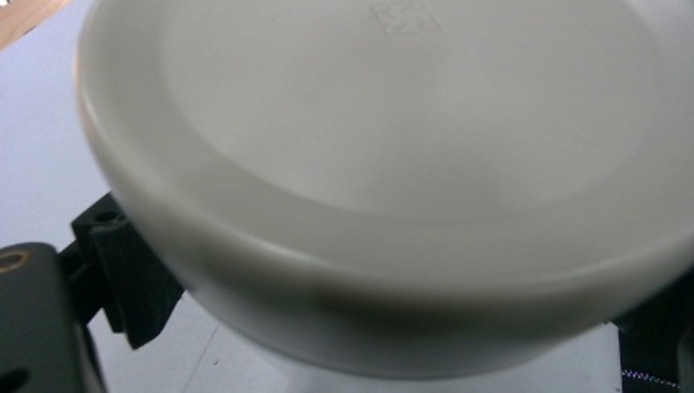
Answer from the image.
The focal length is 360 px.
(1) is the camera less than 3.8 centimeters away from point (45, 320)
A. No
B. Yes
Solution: A.
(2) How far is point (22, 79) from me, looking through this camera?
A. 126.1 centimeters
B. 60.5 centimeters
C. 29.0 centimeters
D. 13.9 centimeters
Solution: C.
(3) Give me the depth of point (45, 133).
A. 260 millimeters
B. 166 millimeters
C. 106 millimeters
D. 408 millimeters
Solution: A.
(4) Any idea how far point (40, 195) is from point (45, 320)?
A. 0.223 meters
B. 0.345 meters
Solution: A.
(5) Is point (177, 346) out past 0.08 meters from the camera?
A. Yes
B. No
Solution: A.
